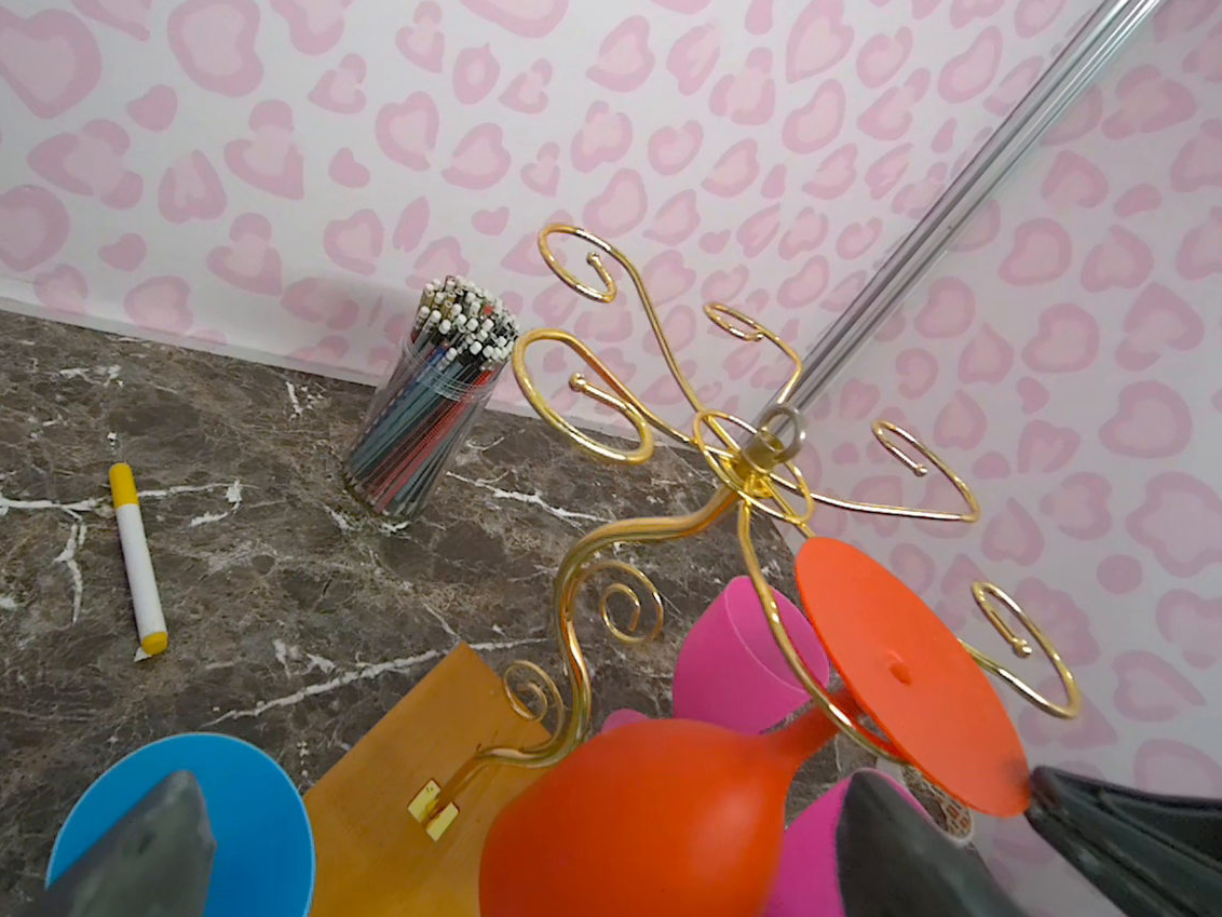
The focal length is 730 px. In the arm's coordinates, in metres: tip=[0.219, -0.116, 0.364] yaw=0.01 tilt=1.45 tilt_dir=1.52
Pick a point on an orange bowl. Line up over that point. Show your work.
Orange bowl: pixel (626, 873)
Where the gripper would land: below the image
Error right in the image ≈ 0.100 m
Error up in the image ≈ 0.058 m
Image right, in the arm's axes = (cos(yaw), sin(yaw)) = (cos(0.01), sin(0.01)) = (1.000, 0.010)
Image up, in the arm's axes = (-sin(yaw), cos(yaw)) = (-0.010, 1.000)
Move = error right × image right + error up × image up = 0.100 × (1.000, 0.010) + 0.058 × (-0.010, 1.000) = (0.099, 0.059) m
New position = tip + move = (0.219, -0.116) + (0.099, 0.059) = (0.318, -0.057) m
Length of the move = √(0.099² + 0.059²) = 0.115 m
Lined up before the move (within 0.02 m)? 0.115 ≥ 0.02, so no
